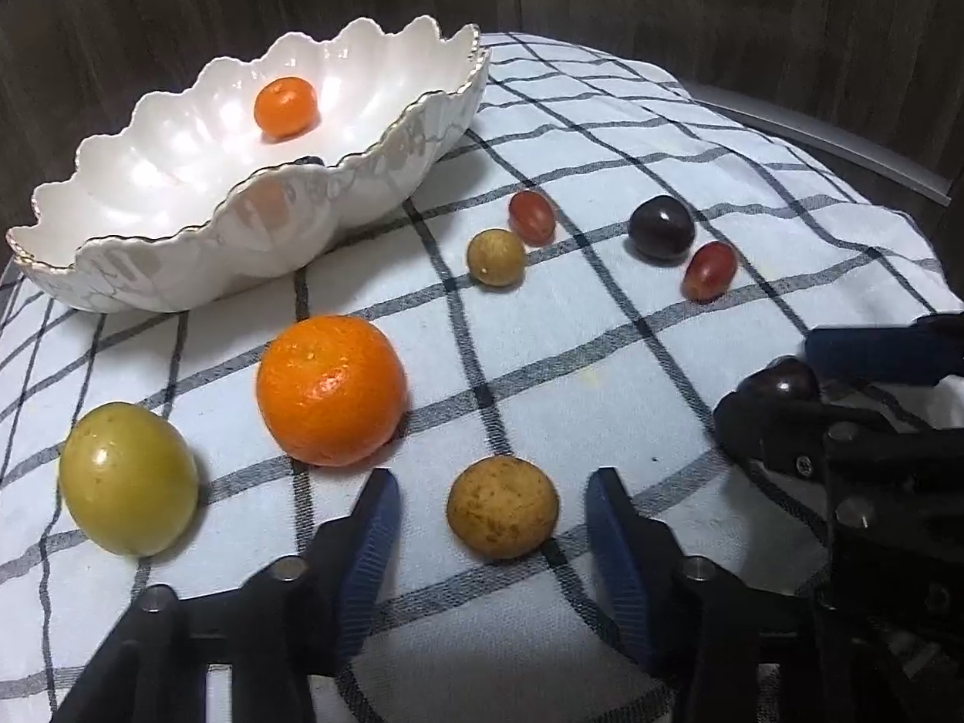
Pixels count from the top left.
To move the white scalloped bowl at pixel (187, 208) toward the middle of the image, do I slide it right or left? right
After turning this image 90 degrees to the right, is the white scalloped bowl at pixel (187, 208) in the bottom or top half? top
